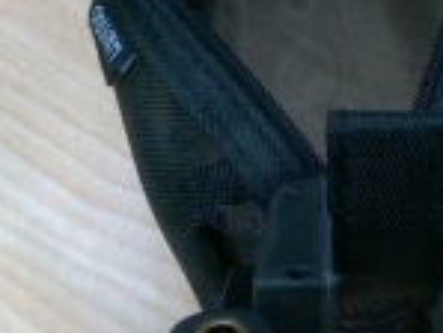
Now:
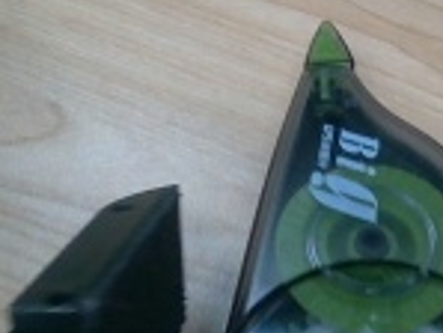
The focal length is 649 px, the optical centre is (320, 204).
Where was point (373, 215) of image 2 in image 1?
out of view
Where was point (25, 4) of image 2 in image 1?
out of view
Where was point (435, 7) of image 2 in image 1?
out of view
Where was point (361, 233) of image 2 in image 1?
out of view
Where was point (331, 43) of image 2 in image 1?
out of view
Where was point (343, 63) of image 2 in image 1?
out of view
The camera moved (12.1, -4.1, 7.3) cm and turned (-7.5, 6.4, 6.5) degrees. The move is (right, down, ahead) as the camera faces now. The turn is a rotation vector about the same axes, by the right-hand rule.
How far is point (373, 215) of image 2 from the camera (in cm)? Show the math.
In image 1: out of view, so can't triangulate
Depth by eye ~ 10.5 cm
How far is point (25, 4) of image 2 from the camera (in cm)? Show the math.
In image 1: out of view, so can't triangulate
Depth by eye ~ 14.8 cm
